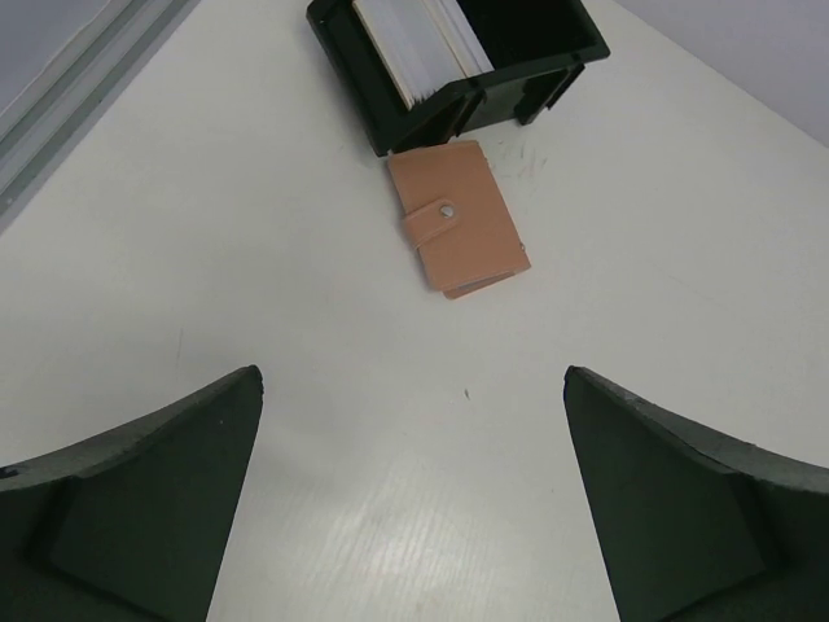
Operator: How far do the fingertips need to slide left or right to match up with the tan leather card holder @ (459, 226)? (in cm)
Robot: Close to 3.0 centimeters right.
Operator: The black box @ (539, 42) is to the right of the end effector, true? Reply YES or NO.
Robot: YES.
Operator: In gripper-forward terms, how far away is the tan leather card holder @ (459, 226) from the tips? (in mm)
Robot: Approx. 192 millimeters.
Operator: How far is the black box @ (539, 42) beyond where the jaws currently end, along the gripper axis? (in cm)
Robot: Estimated 33.7 centimeters.
